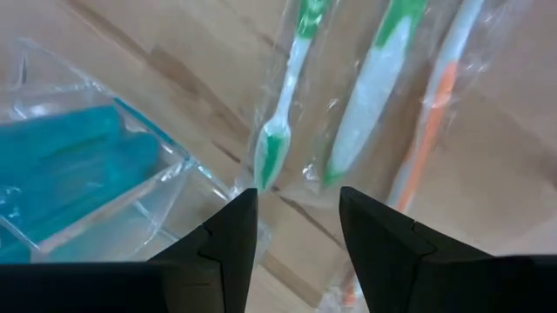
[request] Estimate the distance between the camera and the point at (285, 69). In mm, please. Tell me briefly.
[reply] Roughly 119 millimeters from the viewpoint.
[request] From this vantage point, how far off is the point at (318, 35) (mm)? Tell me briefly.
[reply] Maybe 112 millimeters.
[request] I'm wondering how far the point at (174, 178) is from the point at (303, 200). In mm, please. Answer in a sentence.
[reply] The distance is about 72 millimeters.
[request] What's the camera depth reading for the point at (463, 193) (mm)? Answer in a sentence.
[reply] The point at (463, 193) sits about 115 millimeters away.
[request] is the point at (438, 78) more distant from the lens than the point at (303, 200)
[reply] nope
